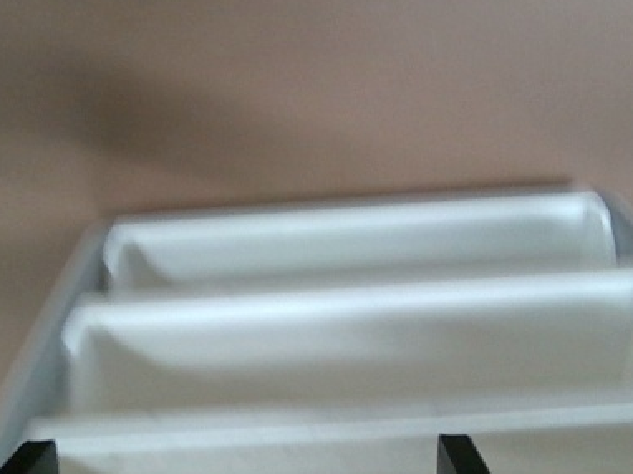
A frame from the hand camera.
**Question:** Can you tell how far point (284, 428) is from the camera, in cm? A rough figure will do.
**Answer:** Its depth is about 22 centimetres.

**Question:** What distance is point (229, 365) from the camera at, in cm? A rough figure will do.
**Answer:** Approximately 30 centimetres.

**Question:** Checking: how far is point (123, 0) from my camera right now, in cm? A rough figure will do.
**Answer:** Close to 29 centimetres.

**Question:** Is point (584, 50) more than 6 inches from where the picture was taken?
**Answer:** yep

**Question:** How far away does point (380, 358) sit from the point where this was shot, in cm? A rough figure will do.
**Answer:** Somewhere near 30 centimetres.

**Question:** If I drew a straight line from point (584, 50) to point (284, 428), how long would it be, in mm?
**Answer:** Just about 226 millimetres.

